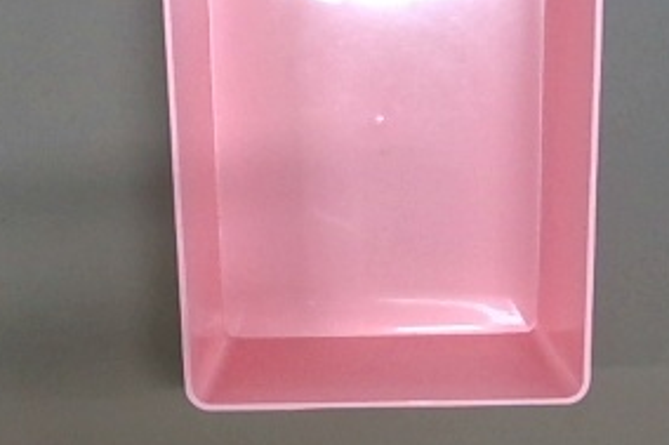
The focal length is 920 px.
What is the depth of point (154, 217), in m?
0.628
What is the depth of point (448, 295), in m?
0.633
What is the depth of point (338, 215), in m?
0.624
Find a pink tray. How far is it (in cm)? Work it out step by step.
Position in the image: (382, 5)
Endpoints: (174, 130), (595, 119)
Apparent size = √((595 − 174)² + (130 − 119)²) = 421 px
Actual size ≈ 24.5 cm
Depth = focal length × actual size ÷ apparent size = 920 × 24.5 ÷ 421 = 53.5 cm
